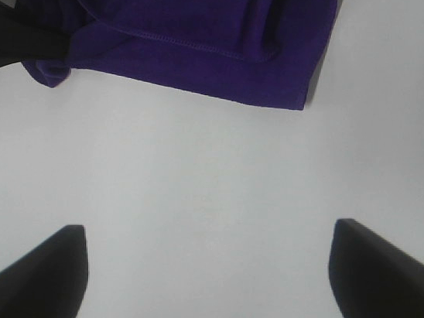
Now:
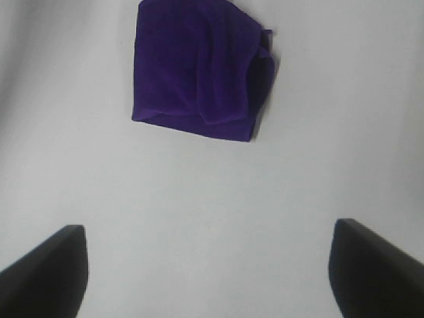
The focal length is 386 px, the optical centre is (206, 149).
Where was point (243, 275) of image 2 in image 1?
[242, 298]
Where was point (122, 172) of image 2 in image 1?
[93, 173]
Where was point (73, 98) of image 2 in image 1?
[25, 81]
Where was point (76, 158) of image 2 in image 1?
[37, 155]
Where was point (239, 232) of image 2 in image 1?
[236, 247]
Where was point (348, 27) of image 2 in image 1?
out of view
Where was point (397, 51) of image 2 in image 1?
out of view
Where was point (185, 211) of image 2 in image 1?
[170, 221]
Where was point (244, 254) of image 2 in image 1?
[243, 273]
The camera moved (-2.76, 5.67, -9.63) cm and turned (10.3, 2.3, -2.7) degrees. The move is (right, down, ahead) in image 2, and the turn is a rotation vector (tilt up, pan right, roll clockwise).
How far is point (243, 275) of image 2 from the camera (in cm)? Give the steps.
In image 1: (242, 298)
Lens distortion: small
Without the rotation = (242, 298) rotated by (-10.3, -2.3, 2.7) degrees = (220, 385)
Shift in y = 385 - 275 = 110 px
Pixels from centre = 385 - 149 = 236 px
Depth = (focal length * move down - pixels from centre * move ahead) / shift = (386 * 5.67 - 236 * (-9.63)) / 110 = (2188.62 - (-2272.68)) / 110 = 4461.3 / 110 = 40.6 cm
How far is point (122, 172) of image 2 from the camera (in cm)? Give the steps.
In image 1: (93, 173)
Lens distortion: small
Without the rotation = (93, 173) rotated by (-10.3, -2.3, 2.7) degrees = (70, 239)
Shift in y = 239 - 172 = 67 px
Pixels from centre = 239 - 149 = 90 px
Depth = (focal length * move down - pixels from centre * move ahead) / shift = (386 * 5.67 - 90 * (-9.63)) / 67 = (2188.62 - (-866.7)) / 67 = 3055.32 / 67 = 45.6 cm
